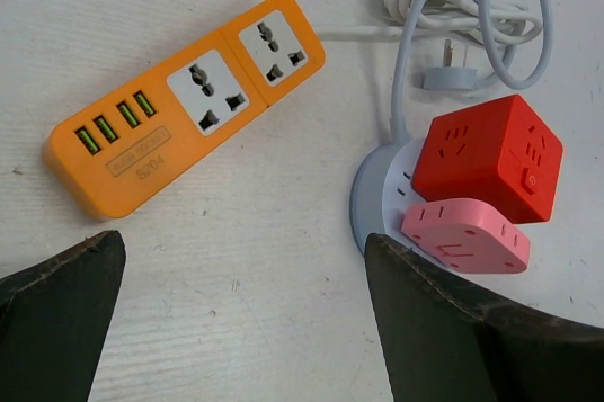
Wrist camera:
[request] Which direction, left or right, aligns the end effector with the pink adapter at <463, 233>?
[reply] Right.
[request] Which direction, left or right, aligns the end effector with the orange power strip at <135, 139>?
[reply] Left.
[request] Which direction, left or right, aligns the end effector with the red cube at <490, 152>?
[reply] Right.
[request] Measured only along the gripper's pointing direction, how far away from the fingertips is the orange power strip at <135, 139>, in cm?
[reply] 6.4 cm.
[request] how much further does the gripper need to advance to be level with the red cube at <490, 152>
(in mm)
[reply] 95 mm.
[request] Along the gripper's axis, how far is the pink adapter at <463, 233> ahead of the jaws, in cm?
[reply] 5.8 cm.
